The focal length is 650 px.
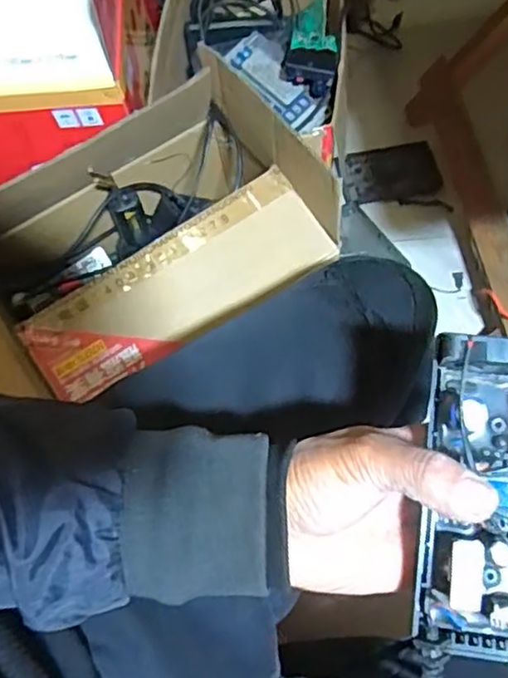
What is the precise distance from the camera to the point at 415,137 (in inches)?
42.41

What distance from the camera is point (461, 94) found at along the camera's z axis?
100.0 centimetres

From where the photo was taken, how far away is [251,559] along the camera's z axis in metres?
0.329

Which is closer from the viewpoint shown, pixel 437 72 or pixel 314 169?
pixel 314 169

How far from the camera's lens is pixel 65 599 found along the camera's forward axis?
12.57 inches

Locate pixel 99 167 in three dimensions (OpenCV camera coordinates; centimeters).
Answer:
(-15.8, -18.0, 69.2)

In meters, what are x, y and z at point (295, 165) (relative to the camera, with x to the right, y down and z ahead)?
(0.041, -0.169, 0.622)

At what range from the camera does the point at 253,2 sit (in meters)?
1.014

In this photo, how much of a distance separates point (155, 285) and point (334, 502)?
397mm

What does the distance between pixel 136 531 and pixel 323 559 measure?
0.310 ft

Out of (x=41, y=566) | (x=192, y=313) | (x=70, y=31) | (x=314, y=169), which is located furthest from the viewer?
(x=70, y=31)

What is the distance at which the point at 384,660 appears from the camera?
1.831 ft

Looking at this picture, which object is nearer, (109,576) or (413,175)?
(109,576)

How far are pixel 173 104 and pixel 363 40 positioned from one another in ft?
2.136

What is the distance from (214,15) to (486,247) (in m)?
0.558

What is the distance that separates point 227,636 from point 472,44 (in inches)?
35.22

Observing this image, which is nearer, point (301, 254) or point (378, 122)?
point (301, 254)

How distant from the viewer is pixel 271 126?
63.4cm

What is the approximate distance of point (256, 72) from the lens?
36.04 inches

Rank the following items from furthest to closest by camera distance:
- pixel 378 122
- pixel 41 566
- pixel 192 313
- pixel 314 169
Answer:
pixel 378 122 > pixel 192 313 > pixel 314 169 > pixel 41 566

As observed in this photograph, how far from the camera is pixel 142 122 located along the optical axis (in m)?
0.652

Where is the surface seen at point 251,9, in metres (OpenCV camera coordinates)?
(-0.002, -0.526, 1.017)

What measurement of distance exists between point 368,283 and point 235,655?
0.272 metres
